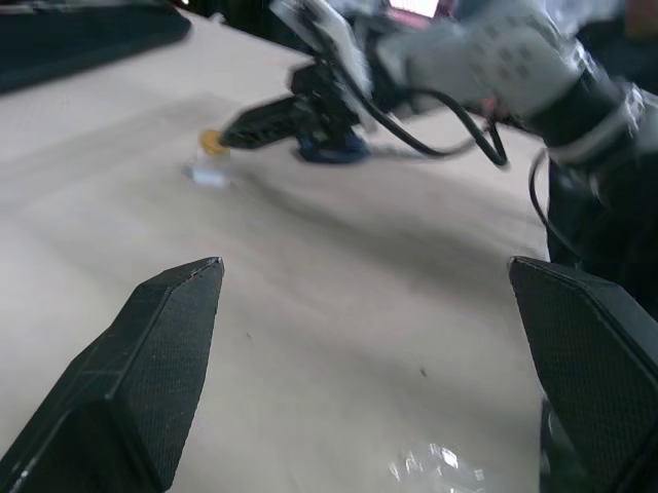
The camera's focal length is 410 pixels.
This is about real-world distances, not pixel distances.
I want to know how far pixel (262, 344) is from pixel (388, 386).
Approximately 7.0 cm.
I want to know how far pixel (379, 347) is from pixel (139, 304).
Approximately 18.0 cm.
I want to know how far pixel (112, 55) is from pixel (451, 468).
Approximately 51.8 cm.
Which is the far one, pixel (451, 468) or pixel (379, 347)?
Pixel (379, 347).
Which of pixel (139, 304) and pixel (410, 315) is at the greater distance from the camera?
Pixel (410, 315).
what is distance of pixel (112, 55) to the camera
Approximately 45.8 cm.
